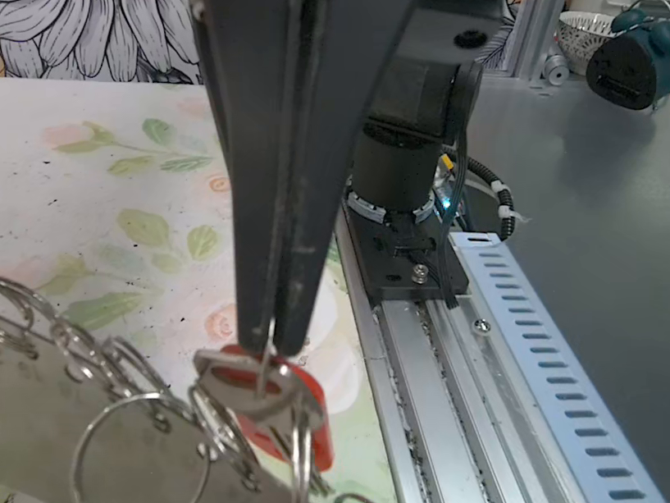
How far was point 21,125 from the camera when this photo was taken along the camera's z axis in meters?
0.487

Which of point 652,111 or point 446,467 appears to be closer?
point 446,467

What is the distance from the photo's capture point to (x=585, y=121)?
628mm

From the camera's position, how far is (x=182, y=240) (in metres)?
0.391

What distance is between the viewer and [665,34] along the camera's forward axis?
2.040 feet

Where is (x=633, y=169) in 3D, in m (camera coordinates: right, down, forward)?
(0.287, -0.076, 0.554)

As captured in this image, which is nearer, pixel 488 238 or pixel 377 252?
pixel 377 252

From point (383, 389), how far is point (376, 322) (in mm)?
55

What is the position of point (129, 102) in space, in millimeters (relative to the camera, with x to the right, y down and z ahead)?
(-213, -143, 550)

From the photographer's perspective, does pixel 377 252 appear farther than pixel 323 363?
Yes

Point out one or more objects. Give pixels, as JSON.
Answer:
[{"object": "keyring", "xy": [76, 473]}, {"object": "dark metal key", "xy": [247, 390]}, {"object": "red plastic tag", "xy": [320, 436]}]

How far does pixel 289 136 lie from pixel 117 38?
651 millimetres

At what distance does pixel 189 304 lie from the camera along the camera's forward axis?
1.132 feet

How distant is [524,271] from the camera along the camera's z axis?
41.4 cm

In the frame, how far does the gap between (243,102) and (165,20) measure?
63.3 cm

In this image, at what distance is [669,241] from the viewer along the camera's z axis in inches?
18.23

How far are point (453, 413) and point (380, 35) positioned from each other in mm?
266

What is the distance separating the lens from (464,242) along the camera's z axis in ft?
1.415
